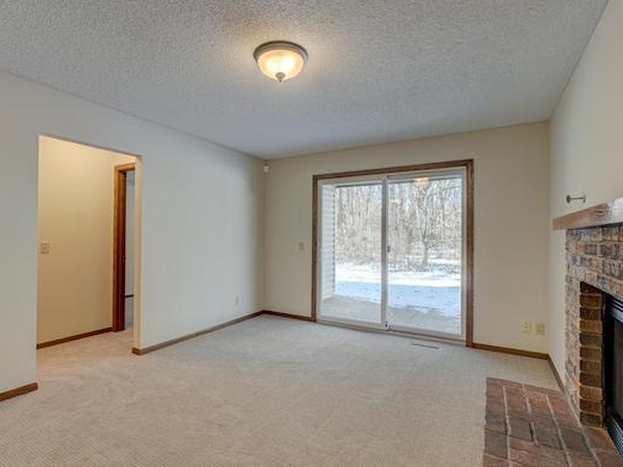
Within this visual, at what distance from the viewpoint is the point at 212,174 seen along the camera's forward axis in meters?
4.44

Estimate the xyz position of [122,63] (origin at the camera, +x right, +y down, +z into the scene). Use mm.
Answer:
(-1338, -1197, 2368)

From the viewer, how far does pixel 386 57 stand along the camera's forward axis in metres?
2.37

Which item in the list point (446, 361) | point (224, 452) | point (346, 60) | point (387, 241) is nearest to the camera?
point (224, 452)

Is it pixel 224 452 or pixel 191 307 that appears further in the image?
pixel 191 307

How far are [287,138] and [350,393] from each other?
2916 millimetres

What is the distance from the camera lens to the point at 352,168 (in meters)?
4.77

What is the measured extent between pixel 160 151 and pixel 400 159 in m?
2.87

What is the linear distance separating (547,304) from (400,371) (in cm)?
171

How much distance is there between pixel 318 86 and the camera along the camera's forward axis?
2801mm

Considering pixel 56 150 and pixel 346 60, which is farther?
pixel 56 150

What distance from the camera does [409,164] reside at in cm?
439

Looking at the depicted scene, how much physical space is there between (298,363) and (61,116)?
3054 millimetres

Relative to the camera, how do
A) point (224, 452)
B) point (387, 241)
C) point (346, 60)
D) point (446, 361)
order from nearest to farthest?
point (224, 452), point (346, 60), point (446, 361), point (387, 241)

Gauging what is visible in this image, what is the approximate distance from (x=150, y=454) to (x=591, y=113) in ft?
10.8

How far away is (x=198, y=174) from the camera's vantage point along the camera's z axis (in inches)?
166

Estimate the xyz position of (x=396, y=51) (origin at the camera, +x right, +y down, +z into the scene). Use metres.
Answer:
(0.54, -1.18, 2.30)

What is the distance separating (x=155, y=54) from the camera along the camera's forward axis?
225 centimetres

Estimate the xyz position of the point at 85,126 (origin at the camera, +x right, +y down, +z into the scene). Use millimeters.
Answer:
(-2026, -953, 2983)

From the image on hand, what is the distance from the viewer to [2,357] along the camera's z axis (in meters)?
2.47

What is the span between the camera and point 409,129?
12.9 ft

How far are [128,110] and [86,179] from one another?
1433 millimetres
